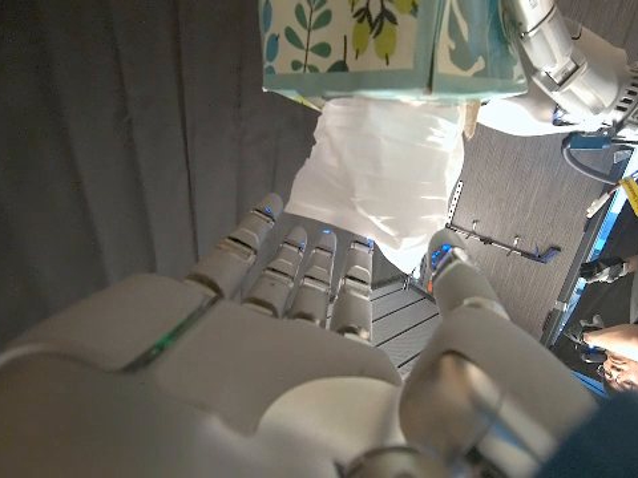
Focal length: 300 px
Q: the depth at the tissue?
A: About 15.5 centimetres.
Q: Which sits further from the lens, the surface at column 145, row 150 or the surface at column 505, row 186?
A: The surface at column 505, row 186.
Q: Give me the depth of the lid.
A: Not in the image.
Q: From this vantage point, how far off is the surface at column 557, row 194?
A: About 164.3 centimetres.
